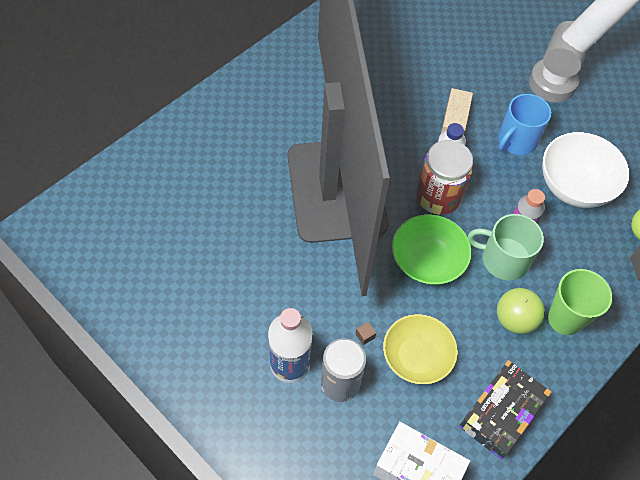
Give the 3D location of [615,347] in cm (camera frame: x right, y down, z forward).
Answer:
(51.2, 18.6, 137.9)

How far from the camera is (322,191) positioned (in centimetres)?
148.3

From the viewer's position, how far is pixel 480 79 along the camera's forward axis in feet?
5.459

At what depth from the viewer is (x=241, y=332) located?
137.0 cm

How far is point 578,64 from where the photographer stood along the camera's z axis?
1535 mm

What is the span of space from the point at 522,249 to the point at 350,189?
37.7 cm

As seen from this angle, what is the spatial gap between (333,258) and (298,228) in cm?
8.6

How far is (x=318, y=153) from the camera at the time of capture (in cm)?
154.6

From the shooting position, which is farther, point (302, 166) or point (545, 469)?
point (545, 469)

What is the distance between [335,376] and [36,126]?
59.70 inches

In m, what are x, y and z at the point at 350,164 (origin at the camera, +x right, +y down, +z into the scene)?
(0.048, -0.120, 1.267)

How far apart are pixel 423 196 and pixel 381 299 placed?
0.213 meters

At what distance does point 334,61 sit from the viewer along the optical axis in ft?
4.397

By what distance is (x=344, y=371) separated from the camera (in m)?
1.213

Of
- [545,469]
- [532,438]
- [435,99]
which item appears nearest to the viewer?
[532,438]

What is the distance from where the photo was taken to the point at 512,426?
1260mm

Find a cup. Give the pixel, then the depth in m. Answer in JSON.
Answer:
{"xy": [581, 299], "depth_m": 1.385}

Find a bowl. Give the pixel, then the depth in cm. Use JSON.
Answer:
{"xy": [584, 170], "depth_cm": 155.2}

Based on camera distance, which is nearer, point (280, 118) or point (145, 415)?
point (145, 415)
